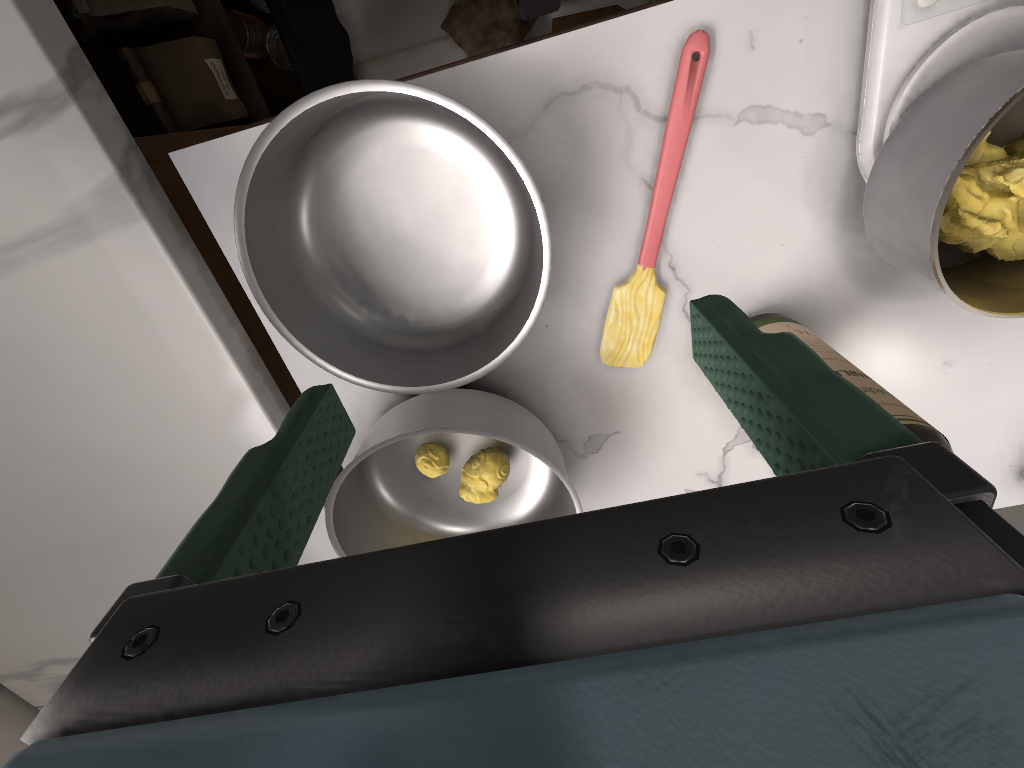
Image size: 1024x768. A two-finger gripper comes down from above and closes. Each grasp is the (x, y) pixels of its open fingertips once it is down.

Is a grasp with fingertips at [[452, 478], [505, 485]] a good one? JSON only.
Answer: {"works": true}

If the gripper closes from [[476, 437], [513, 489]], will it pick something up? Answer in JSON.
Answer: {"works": true}

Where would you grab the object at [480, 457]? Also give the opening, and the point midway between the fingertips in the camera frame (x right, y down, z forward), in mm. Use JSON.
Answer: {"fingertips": [[452, 467], [517, 469]], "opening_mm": 72, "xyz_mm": [-29, 94, 539]}

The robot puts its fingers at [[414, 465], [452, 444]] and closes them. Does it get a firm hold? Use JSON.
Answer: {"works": true}

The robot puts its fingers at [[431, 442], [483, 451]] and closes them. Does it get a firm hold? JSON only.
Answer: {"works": false, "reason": "finger_hits_object"}

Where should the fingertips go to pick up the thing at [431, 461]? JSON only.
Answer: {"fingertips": [[406, 449], [458, 458]]}

